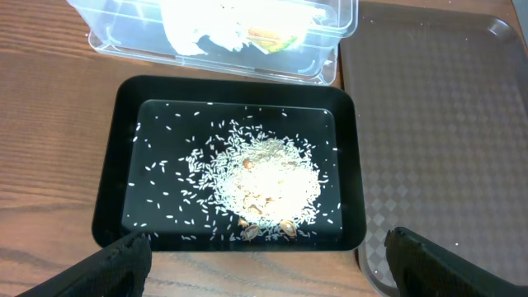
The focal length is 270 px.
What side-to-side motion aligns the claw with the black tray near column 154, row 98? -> 13.7 centimetres to the left
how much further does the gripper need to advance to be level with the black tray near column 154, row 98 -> 25.3 centimetres
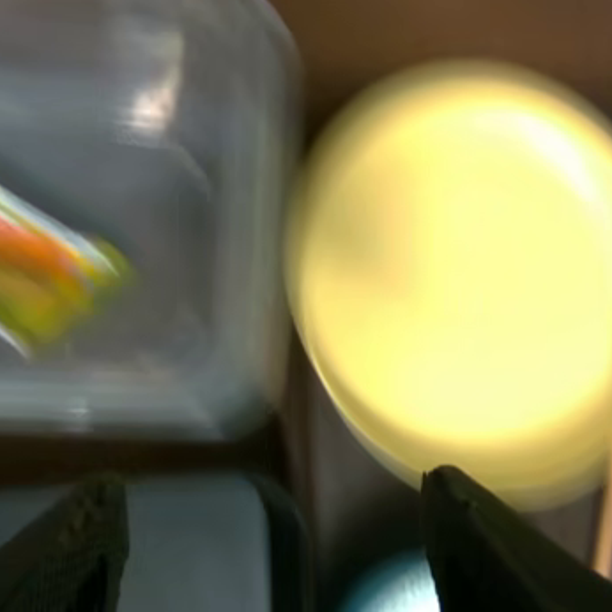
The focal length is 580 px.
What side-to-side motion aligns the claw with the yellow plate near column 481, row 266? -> 10.3 centimetres to the right
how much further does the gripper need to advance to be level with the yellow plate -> 18.1 centimetres
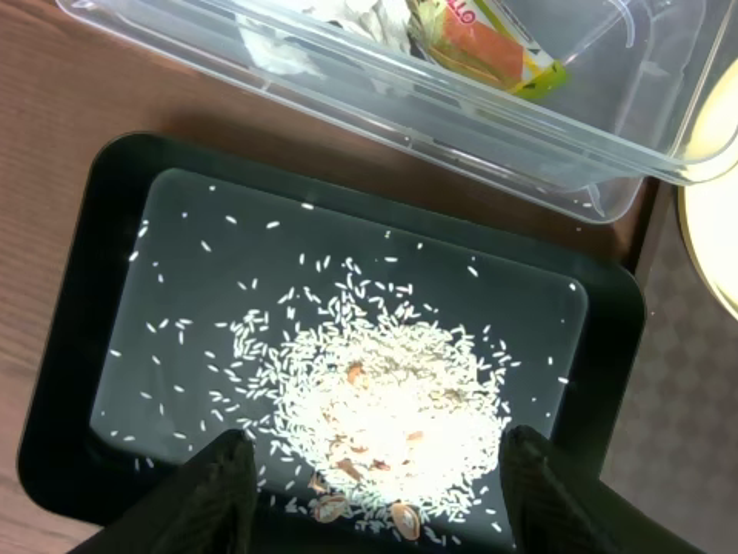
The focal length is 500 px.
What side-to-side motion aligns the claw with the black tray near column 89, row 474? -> 15.2 centimetres to the left
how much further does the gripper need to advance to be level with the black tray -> 12.1 centimetres
